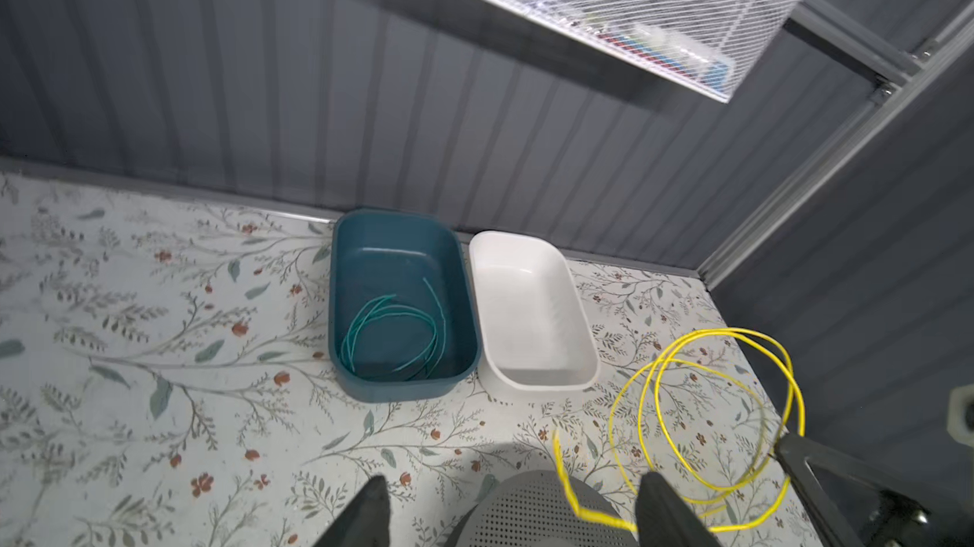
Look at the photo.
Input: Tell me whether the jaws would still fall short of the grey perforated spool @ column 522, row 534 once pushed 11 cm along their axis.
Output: Yes.
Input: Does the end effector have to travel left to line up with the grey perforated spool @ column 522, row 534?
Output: No.
